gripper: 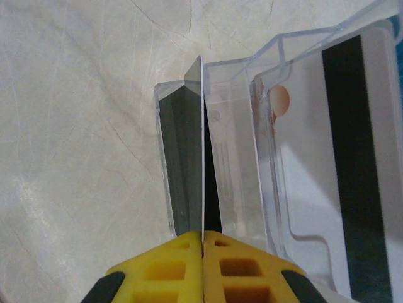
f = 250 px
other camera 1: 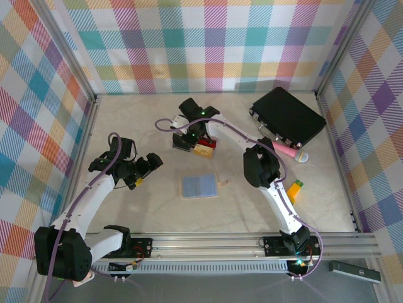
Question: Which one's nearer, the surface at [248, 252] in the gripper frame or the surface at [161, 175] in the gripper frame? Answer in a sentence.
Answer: Comparing how far the surface at [248, 252] in the gripper frame and the surface at [161, 175] in the gripper frame are from the camera, the nearer is the surface at [248, 252] in the gripper frame.

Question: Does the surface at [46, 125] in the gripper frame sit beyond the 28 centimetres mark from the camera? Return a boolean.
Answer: false

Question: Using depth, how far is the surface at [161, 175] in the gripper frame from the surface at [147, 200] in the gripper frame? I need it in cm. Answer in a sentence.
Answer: The Euclidean distance from the surface at [161, 175] in the gripper frame to the surface at [147, 200] in the gripper frame measures 1.8 centimetres.

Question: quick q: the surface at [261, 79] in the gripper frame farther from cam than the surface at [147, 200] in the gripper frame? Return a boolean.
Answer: false

